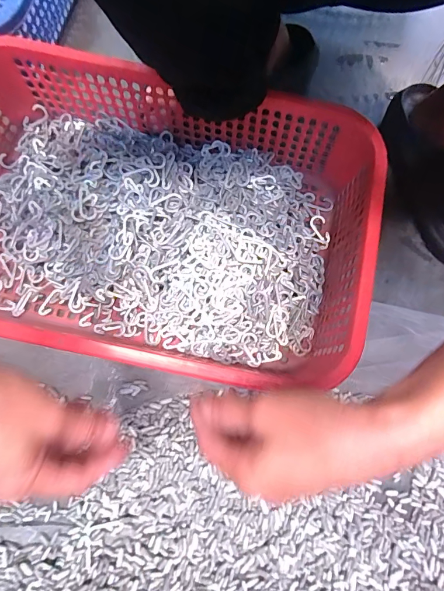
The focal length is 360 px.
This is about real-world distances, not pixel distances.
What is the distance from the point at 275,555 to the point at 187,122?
18.92 inches

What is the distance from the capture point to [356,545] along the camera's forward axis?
0.345 m

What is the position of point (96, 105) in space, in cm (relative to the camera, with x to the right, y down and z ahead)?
(-14.6, -22.7, 44.4)

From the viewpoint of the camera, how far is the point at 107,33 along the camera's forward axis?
509mm

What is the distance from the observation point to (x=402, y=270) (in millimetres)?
439

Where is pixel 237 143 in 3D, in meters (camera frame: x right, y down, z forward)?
(0.022, -0.187, 0.447)

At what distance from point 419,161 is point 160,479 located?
0.460 meters

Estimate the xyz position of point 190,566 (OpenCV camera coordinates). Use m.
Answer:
(-0.029, 0.267, 0.356)

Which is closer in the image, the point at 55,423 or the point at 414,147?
the point at 55,423

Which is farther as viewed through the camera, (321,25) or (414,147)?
(321,25)

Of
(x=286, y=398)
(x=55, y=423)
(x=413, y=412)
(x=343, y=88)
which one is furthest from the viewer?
(x=343, y=88)

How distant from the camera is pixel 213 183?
44.3 centimetres

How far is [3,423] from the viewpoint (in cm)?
20.0

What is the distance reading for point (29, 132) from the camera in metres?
0.482

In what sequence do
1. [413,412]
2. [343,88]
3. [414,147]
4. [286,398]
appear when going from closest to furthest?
[413,412], [286,398], [414,147], [343,88]

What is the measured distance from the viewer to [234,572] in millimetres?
359

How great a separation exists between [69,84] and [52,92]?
33 mm

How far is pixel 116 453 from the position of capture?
0.258 metres

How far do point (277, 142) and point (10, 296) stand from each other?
0.361 metres

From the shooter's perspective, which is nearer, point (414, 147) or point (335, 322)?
point (335, 322)

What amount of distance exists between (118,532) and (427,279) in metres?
0.450

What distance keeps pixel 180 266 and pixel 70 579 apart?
322 millimetres

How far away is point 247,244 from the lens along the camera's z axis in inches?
15.89
